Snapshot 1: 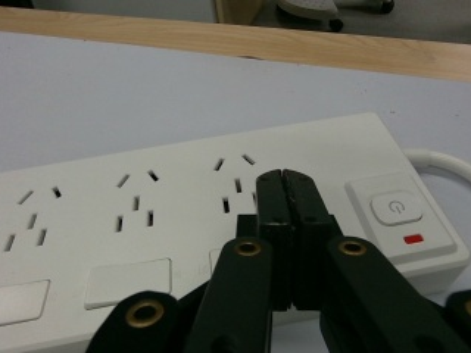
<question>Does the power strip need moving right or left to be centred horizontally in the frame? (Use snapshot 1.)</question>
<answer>right</answer>
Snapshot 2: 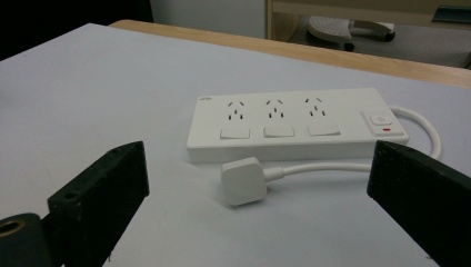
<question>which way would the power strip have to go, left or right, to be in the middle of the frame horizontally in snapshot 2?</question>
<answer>left</answer>
